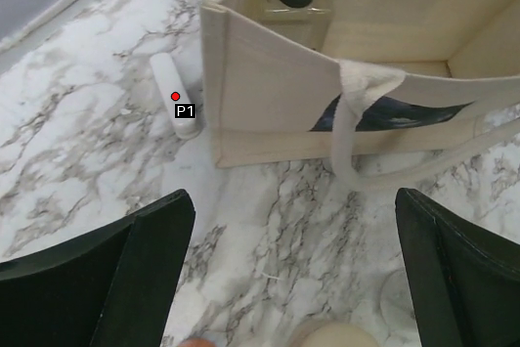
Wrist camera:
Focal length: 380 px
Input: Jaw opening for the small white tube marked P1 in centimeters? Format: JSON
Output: {"answer_cm": 2.8}
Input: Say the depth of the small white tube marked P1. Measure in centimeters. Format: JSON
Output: {"answer_cm": 44.0}
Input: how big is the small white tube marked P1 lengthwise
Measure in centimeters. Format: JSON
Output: {"answer_cm": 11.0}
